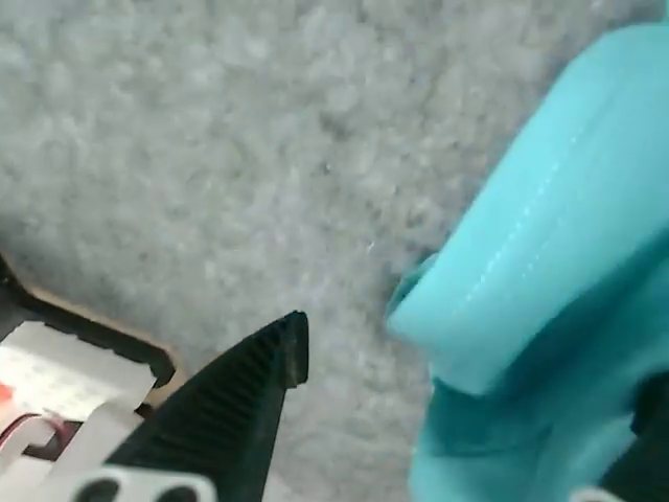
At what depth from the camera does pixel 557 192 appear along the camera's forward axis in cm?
11.1

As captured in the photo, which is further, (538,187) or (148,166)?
(148,166)

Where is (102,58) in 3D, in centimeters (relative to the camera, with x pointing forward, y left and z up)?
(12.2, 6.2, 5.0)

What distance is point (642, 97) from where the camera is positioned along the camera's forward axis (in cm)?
9.7

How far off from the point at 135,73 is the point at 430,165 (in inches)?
3.15

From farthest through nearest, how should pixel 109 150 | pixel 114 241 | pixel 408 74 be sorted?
1. pixel 114 241
2. pixel 109 150
3. pixel 408 74

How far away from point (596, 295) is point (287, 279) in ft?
0.293

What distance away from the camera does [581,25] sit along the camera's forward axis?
9.6 cm

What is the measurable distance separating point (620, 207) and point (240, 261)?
0.108m

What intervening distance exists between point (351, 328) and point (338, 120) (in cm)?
7.3

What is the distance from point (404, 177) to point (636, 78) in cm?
5.4

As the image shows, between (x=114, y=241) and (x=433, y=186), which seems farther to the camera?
(x=114, y=241)

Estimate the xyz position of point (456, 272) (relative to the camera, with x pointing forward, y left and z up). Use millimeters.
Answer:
(128, -30, -6)

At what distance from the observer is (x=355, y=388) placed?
18.0cm

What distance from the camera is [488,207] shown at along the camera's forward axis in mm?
119

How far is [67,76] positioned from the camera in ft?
0.418

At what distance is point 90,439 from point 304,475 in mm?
95

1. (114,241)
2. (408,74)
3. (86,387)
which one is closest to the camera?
(408,74)

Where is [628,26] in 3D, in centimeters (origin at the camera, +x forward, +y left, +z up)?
(9.5, -5.7, 4.5)

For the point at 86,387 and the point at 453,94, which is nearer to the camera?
the point at 453,94

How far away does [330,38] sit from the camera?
0.108 metres

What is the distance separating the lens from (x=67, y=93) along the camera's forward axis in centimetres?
13.0

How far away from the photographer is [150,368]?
0.196 metres
